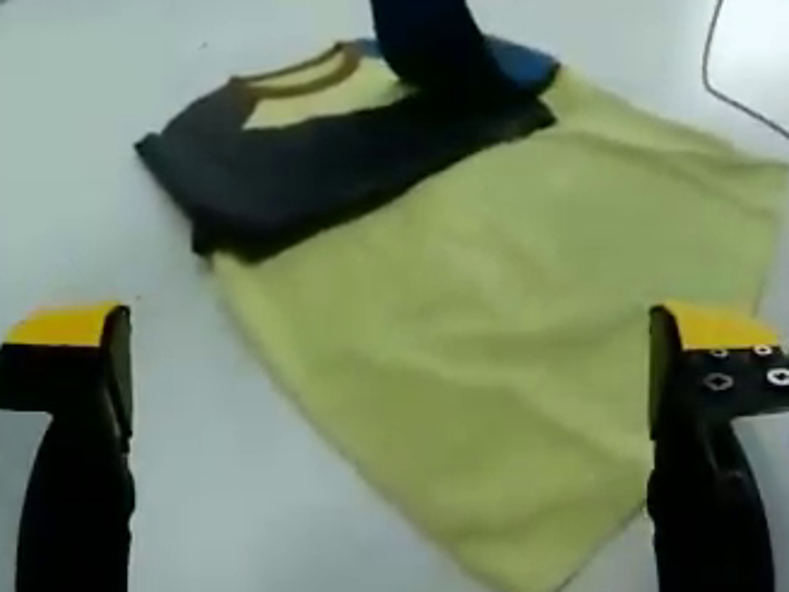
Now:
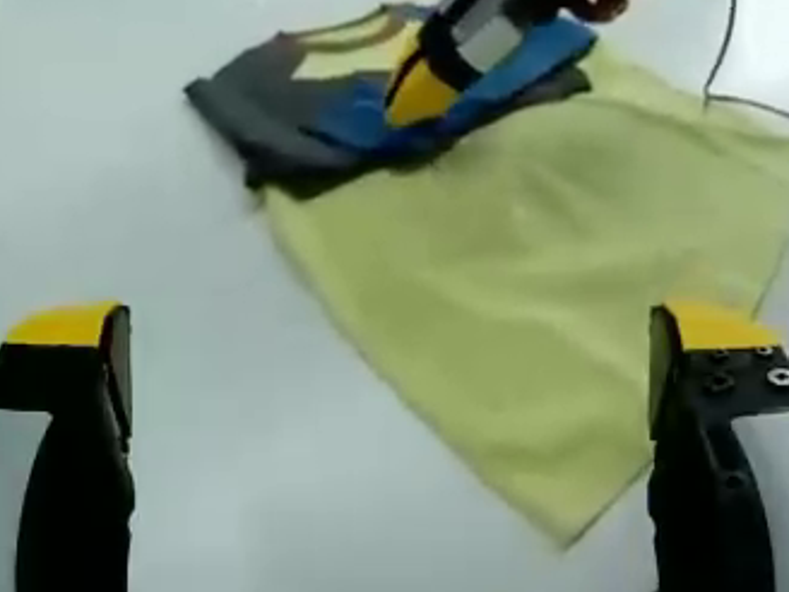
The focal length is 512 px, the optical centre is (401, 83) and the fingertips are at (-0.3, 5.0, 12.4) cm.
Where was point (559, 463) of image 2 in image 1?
[526, 534]
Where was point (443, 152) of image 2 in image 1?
[402, 203]
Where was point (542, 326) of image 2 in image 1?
[507, 389]
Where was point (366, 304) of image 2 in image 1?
[322, 374]
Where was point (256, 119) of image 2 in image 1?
[205, 175]
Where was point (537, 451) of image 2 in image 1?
[503, 525]
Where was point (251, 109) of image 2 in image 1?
[201, 164]
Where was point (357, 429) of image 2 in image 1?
[317, 505]
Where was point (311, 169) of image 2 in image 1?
[262, 229]
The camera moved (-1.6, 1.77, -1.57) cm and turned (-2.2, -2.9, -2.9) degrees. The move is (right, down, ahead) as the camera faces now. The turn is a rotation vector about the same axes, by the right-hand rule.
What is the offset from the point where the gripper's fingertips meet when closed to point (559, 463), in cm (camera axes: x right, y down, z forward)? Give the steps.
In image 1: (526, 534)
Lens distortion: too large to triangulate
Estimated depth ≈ 15.3 cm
Right of the camera ≈ 6.2 cm
Down from the camera ≈ 14.9 cm
Offset = (right, down, depth) − fingertips = (6.2, 14.9, 15.3) − (-0.3, 5.0, 12.4) = (6.5, 9.9, 2.9) cm
Would the fingertips close on that exact spot? no
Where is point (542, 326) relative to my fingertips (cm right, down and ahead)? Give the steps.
In image 1: (507, 389)
Lens distortion: too large to triangulate
Estimated depth ≈ 21.4 cm
Right of the camera ≈ 6.6 cm
Down from the camera ≈ 11.4 cm
Offset = (right, down, depth) − fingertips = (6.6, 11.4, 21.4) − (-0.3, 5.0, 12.4) = (6.9, 6.4, 9.0) cm
Would the fingertips close on that exact spot? no
